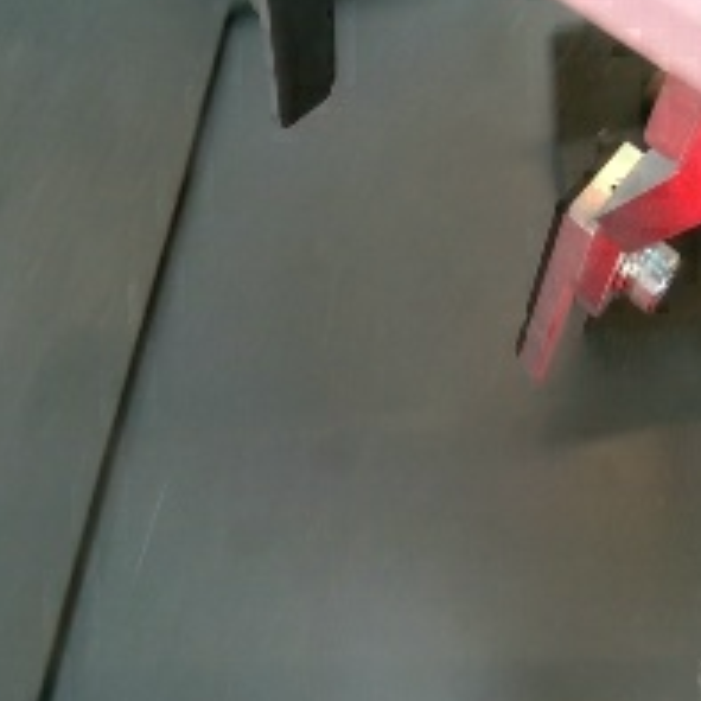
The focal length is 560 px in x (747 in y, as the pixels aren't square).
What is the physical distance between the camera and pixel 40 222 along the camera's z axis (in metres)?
0.267

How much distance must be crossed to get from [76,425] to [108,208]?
0.293 ft

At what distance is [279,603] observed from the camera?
0.695 ft

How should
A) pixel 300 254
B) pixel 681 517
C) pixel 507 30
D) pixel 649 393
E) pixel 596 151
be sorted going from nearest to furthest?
pixel 681 517
pixel 649 393
pixel 596 151
pixel 300 254
pixel 507 30

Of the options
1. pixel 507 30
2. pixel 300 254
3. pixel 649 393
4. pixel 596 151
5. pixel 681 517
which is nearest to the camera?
pixel 681 517

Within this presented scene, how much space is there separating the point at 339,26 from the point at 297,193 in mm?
114

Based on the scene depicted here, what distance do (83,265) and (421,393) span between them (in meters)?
0.170

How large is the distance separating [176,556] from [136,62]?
0.727 feet

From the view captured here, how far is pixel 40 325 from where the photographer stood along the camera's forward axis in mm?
254

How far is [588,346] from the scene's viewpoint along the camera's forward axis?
22.1cm

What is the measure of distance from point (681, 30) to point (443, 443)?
16.5cm

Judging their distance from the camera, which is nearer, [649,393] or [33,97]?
[649,393]

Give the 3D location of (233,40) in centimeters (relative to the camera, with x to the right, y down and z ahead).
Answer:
(-8.2, -16.3, 38.5)

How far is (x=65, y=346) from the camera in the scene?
257 millimetres

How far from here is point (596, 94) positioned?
0.819 ft

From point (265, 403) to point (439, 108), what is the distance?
0.155 meters

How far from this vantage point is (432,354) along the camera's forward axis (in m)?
0.239

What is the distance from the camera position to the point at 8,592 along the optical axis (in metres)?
0.219

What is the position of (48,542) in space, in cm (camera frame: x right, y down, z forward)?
(-12.2, 5.8, 23.1)

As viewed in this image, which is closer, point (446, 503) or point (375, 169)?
point (446, 503)

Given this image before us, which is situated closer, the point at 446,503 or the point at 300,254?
the point at 446,503

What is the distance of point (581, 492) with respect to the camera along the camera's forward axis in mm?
199

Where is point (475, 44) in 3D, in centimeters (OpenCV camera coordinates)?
(7.3, -13.5, 31.7)
